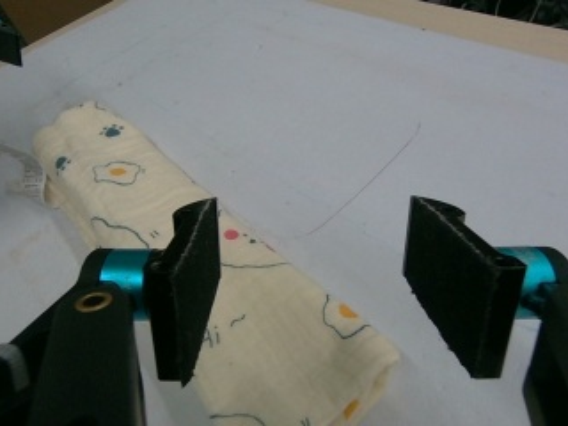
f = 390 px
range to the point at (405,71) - 30.7 cm.
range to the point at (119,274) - 7.3 cm.
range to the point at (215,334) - 16.7 cm.
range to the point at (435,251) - 8.6 cm.
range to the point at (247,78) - 34.0 cm.
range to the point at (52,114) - 36.2 cm.
